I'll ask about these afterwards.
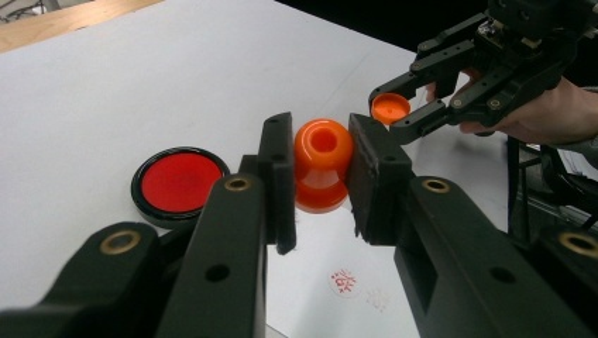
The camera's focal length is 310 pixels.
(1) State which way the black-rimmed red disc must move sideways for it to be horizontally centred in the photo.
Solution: right
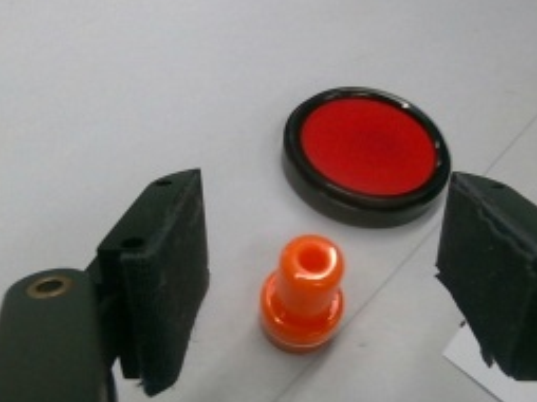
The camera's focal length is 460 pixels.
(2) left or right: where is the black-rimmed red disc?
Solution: right
